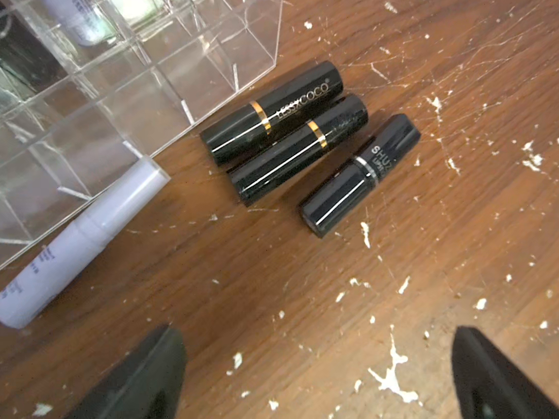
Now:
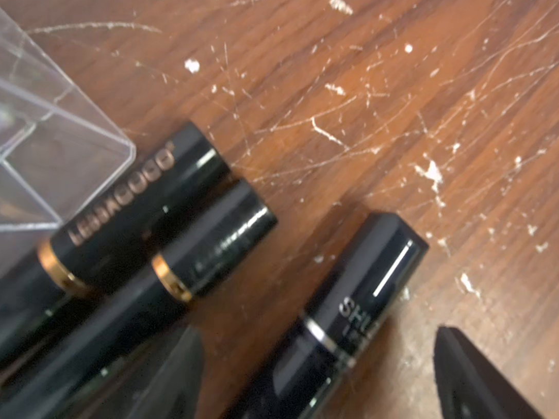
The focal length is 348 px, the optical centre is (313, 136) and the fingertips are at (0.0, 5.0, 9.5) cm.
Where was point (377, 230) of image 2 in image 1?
[396, 121]
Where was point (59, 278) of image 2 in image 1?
[261, 118]
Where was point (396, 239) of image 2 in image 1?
[406, 127]
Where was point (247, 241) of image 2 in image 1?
[356, 125]
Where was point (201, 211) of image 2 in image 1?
[333, 104]
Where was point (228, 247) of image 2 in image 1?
[346, 124]
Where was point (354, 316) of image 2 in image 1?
[379, 154]
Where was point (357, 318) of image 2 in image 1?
[381, 155]
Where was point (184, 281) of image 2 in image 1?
[324, 137]
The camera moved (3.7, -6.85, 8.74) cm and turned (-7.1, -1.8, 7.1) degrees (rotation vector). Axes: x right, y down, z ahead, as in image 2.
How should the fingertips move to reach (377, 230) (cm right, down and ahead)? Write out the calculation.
In image 1: (396, 121)
Lens distortion: small
Corrected for the turn = (396, 121) rotated by (7.1, 1.8, -7.1) degrees = (404, 66)
Disparity in y = 66 - 230 = -164 px
Pixels from centre = 66 - 136 = -70 px
Depth = (focal length * move down - pixels from centre * move ahead) / disparity = (348 * (-6.85) - (-70) * 8.74) / (-164) = (-2383.8 - (-611.8)) / (-164) = -1772 / (-164) = 10.8 cm
Right of the camera ≈ 2.0 cm
Down from the camera ≈ 2.7 cm
From the fingertips = (right, down, depth) - fingertips = (2.0, 2.7, 10.8) - (0.0, 5.0, 9.5) = (2.0, -2.3, 1.3) cm
Between the fingers? no
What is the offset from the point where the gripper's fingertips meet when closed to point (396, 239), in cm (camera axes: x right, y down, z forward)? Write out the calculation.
In image 1: (406, 127)
Lens distortion: small
Corrected for the turn = (406, 127) rotated by (7.1, 1.8, -7.1) degrees = (415, 71)
Disparity in y = 71 - 239 = -168 px
Pixels from centre = 71 - 136 = -65 px
Depth = (focal length * move down - pixels from centre * move ahead) / disparity = (348 * (-6.85) - (-65) * 8.74) / (-168) = (-2383.8 - (-568.1)) / (-168) = -1815.7 / (-168) = 10.8 cm
Right of the camera ≈ 2.6 cm
Down from the camera ≈ 3.0 cm
From the fingertips = (right, down, depth) - fingertips = (2.6, 3.0, 10.8) - (0.0, 5.0, 9.5) = (2.6, -2.0, 1.3) cm
Between the fingers? no
